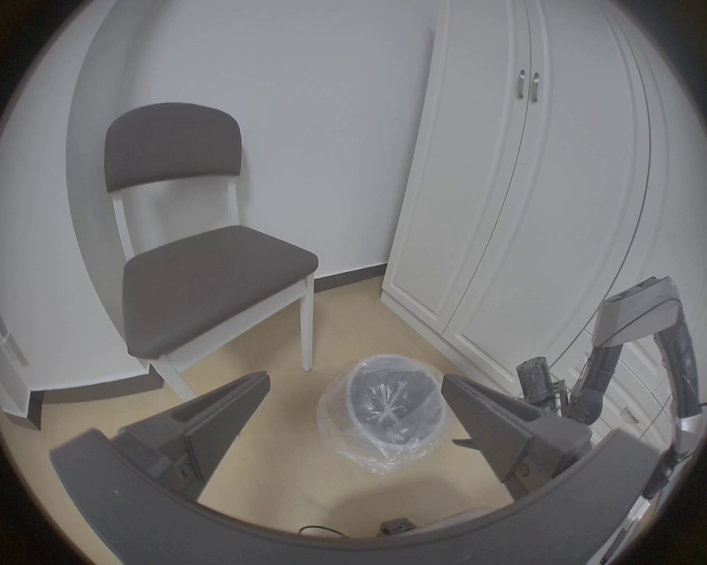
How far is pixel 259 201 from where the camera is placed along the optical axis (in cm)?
63.4

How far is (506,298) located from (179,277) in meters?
0.86

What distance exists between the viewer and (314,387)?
1.934 ft

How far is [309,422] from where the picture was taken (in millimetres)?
485

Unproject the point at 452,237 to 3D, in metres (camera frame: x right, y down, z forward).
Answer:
(0.362, -0.168, 0.638)

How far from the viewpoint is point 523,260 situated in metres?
0.46

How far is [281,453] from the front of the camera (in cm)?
39.1

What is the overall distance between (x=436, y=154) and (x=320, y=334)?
2.820ft

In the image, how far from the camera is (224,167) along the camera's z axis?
434 mm

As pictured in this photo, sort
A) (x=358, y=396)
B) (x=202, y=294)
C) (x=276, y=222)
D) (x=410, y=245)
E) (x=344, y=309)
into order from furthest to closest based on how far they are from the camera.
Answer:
(x=344, y=309) → (x=410, y=245) → (x=276, y=222) → (x=358, y=396) → (x=202, y=294)

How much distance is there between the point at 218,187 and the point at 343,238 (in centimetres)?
61.0

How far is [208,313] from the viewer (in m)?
0.23

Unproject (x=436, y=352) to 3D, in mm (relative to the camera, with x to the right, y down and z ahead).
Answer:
(381, 318, 795)

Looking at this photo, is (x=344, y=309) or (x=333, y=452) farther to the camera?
(x=344, y=309)

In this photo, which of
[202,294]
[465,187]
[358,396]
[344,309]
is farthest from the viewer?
[344,309]

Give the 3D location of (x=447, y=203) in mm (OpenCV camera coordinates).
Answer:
(343, -291, 621)

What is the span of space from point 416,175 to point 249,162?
0.63 meters

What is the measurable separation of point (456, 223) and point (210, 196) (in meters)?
0.85

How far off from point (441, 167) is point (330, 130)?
0.45m

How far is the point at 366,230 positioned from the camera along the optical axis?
102.5cm

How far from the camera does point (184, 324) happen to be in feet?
0.66

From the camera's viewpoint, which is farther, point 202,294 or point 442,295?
point 442,295

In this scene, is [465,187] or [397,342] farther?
[397,342]
